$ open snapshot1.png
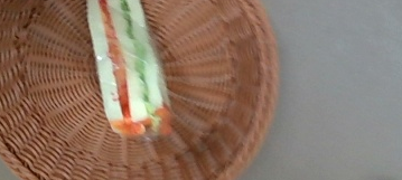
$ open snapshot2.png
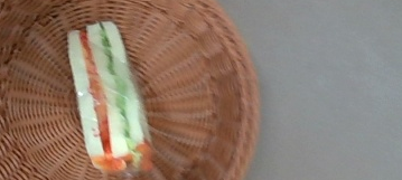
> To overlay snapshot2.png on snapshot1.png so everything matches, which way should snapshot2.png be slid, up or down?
up
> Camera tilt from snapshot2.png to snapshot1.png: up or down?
down
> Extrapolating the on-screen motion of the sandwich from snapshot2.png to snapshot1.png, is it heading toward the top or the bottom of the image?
the top
